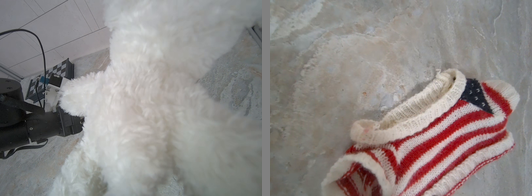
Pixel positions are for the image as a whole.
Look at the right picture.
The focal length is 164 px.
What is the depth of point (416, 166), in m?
0.14
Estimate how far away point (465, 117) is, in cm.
16.0
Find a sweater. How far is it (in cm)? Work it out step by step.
Pixel: (435, 137)
Edge pixels: (390, 111), (460, 186)
Span in pixels = √((460 − 390)² + (186 − 111)²) = 103 px
Physical span ≈ 9.1 cm
Depth = focal length × physical span ÷ span in pixels = 164 × 9.1 ÷ 103 = 14.5 cm
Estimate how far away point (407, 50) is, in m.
0.16
